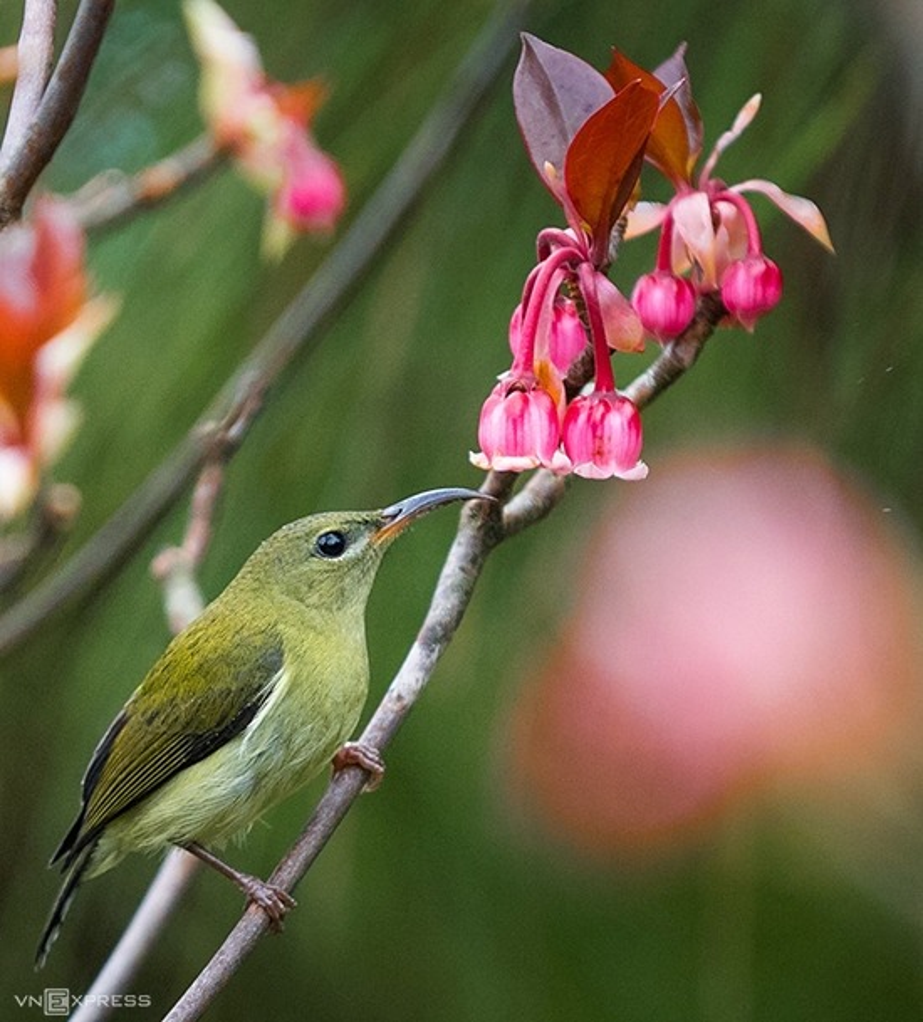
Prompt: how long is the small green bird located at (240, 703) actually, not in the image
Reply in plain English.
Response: The span of the small green bird located at (240, 703) along its longest direction is 0.093 m.

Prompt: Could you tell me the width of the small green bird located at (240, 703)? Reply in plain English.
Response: A gripper closing on the small green bird located at (240, 703) needs an opening of about 0.036 m.

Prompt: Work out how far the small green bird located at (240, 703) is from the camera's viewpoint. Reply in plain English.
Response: From the lens, the small green bird located at (240, 703) is about 0.359 m away.

